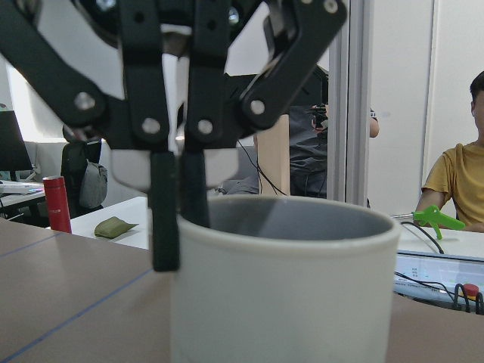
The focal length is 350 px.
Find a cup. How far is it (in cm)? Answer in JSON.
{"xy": [286, 280], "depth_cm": 9.3}
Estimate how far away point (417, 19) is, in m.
2.116
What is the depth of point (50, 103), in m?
0.102
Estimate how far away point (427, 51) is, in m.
2.132
